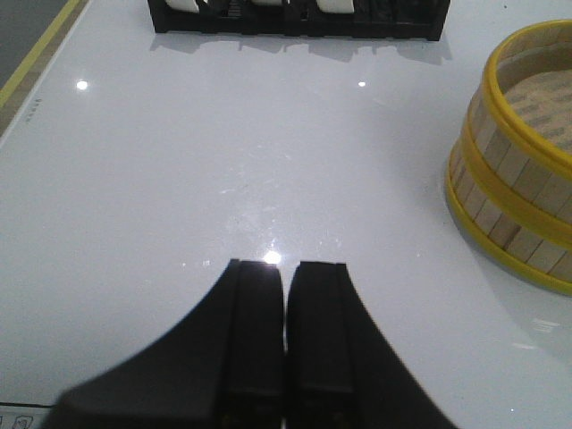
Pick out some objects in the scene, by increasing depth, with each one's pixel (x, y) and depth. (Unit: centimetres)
- round bamboo steamer basket: [508, 179]; 34.3 cm
- black plastic rack: [370, 19]; 60.3 cm

